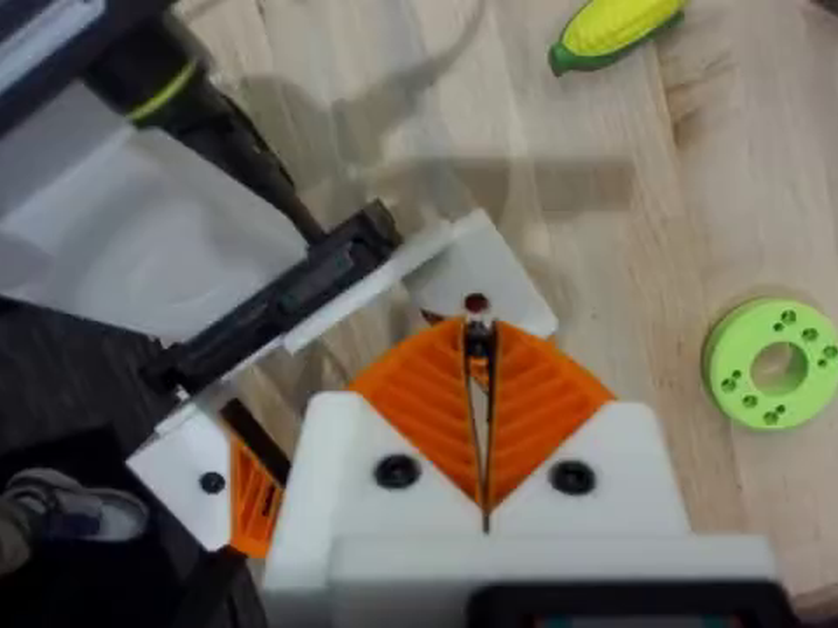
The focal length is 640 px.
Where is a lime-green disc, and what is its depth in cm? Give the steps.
Position in the image: (772, 395)
Opposite edges: (724, 412), (822, 314)
Apparent size = √((822 − 724)² + (412 − 314)²) = 139 px
Physical size ≈ 8.8 cm
Depth = focal length × physical size / apparent size = 640 × 8.8 / 139 = 40.5 cm
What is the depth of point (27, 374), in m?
1.323
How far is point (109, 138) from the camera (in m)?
0.143
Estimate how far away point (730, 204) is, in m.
0.414
